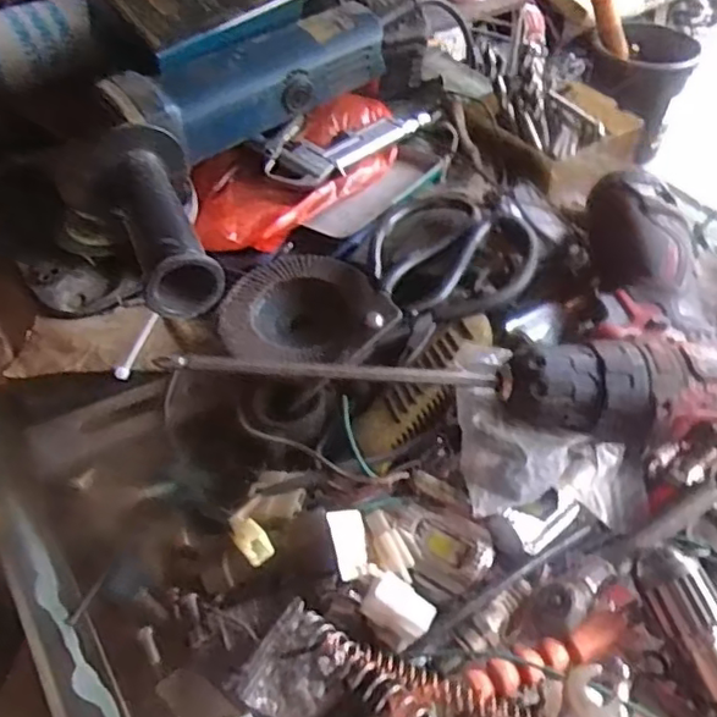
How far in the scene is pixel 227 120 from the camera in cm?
48.6

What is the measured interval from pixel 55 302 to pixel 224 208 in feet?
0.44

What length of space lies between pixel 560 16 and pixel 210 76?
82.86 inches

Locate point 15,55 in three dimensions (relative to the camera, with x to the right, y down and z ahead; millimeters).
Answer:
(-295, -260, 585)

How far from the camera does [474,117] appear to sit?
584mm

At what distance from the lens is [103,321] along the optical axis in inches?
17.91

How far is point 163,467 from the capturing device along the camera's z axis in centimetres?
38.6

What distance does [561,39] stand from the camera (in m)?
2.28

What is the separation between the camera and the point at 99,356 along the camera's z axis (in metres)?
0.43

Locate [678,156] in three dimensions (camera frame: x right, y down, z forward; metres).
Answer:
(0.985, -0.623, 2.196)

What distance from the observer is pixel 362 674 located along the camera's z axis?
1.040 ft

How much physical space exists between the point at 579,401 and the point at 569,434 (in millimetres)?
27

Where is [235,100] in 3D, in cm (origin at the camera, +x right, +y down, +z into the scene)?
(-8.5, -17.7, 47.6)

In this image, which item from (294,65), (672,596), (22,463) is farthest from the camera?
(294,65)

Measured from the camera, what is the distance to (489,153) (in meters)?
0.57

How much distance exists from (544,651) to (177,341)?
0.27 metres

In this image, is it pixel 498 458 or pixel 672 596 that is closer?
pixel 672 596

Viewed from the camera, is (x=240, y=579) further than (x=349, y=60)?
No

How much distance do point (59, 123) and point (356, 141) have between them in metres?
0.25

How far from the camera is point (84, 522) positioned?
382 millimetres

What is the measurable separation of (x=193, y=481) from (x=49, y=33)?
452mm

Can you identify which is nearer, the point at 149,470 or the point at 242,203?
the point at 149,470

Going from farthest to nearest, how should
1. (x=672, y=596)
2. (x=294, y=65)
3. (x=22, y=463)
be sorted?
1. (x=294, y=65)
2. (x=22, y=463)
3. (x=672, y=596)
